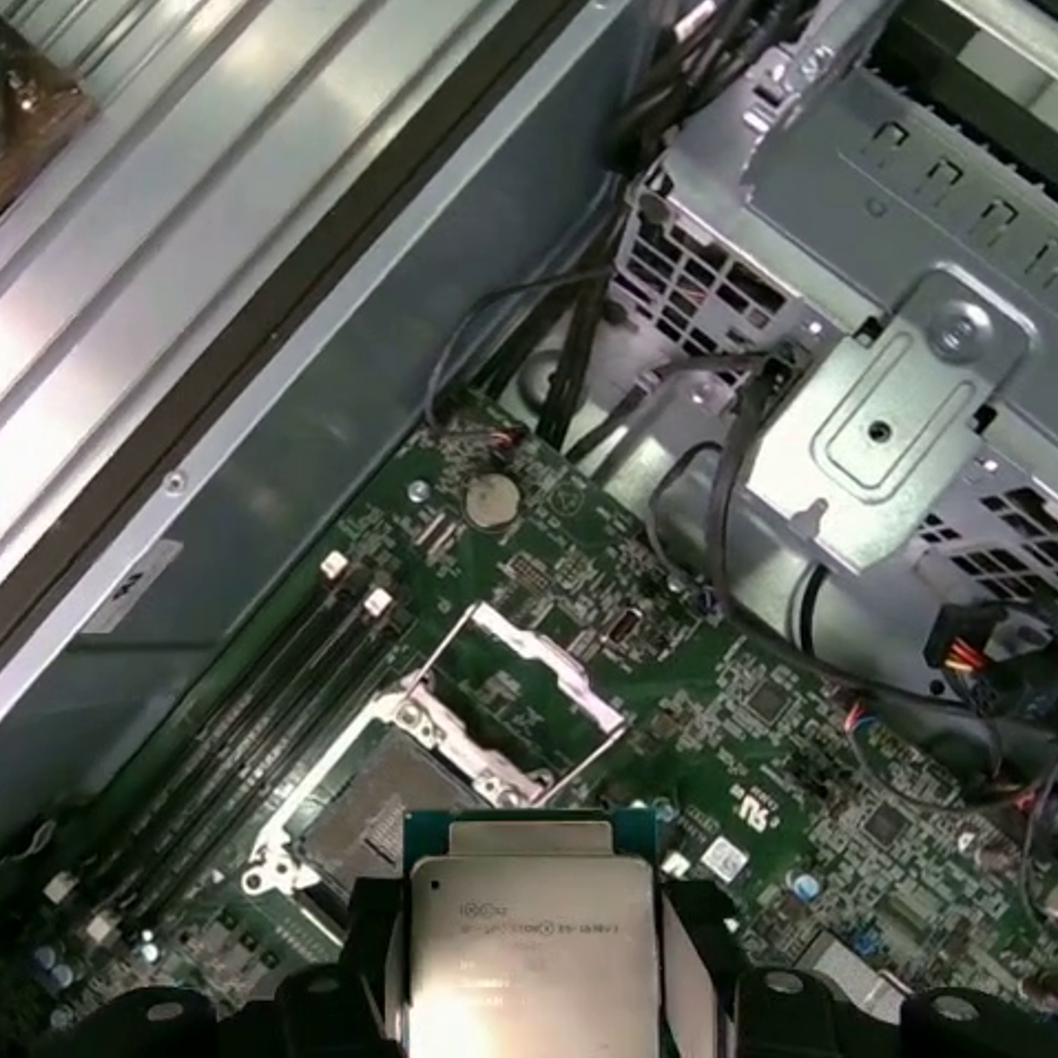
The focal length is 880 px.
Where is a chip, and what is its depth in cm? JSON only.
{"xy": [350, 842], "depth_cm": 31.1}
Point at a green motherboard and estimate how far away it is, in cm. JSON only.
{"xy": [474, 516], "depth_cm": 31.9}
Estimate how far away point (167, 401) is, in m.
0.18
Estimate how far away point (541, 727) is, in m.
0.32
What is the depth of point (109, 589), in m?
0.18
